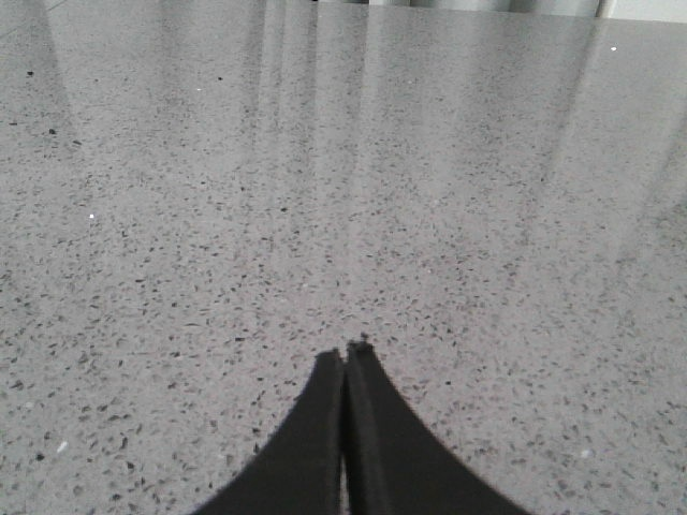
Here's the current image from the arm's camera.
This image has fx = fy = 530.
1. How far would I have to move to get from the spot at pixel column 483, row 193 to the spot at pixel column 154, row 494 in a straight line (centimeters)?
around 20.8 cm
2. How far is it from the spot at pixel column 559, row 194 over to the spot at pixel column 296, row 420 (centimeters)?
around 24.4 cm
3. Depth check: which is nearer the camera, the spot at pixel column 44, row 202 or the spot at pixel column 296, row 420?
the spot at pixel column 296, row 420
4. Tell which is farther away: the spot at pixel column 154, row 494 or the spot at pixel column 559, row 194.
the spot at pixel column 559, row 194
